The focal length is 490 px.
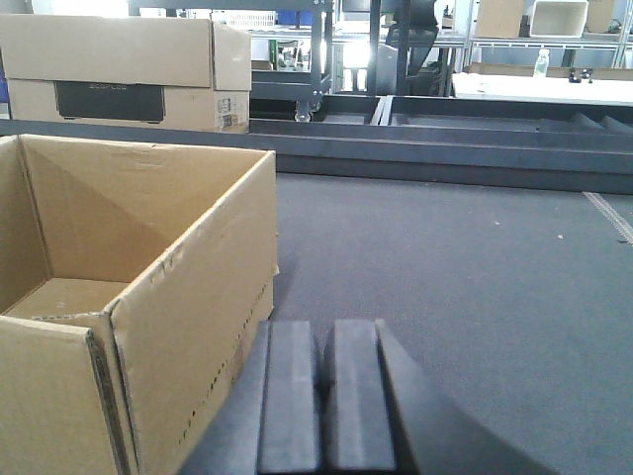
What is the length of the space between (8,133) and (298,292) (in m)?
0.824

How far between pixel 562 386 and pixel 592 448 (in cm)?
7.3

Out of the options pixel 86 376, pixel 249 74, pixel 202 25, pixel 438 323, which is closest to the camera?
pixel 86 376

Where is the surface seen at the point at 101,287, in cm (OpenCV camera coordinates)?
(-27.4, 8.4, 62.6)

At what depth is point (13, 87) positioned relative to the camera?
1.054 m

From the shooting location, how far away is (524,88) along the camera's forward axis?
2188 mm

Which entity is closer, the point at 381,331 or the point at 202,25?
the point at 381,331

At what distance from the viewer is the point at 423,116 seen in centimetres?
187.5

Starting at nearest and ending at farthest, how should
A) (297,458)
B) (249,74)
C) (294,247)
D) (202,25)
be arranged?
(297,458) → (294,247) → (202,25) → (249,74)

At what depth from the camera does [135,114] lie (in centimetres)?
105.0

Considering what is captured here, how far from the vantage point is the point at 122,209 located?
58.8cm

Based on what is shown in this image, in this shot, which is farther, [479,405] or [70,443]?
[479,405]

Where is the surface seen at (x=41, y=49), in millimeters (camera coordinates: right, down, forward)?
(-564, -352, 1008)

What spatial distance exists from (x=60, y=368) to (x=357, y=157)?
2.598 ft

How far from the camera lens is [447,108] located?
1872mm

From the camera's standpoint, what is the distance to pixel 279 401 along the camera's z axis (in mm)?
82

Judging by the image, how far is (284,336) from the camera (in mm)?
100

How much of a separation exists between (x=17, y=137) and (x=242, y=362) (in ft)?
1.217

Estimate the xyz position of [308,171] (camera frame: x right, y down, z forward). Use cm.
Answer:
(-1.7, -10.4, 101.9)

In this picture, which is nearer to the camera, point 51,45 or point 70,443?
point 70,443

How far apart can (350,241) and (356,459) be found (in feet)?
2.253

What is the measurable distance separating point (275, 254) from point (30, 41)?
802mm

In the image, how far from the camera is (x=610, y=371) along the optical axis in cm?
50.3
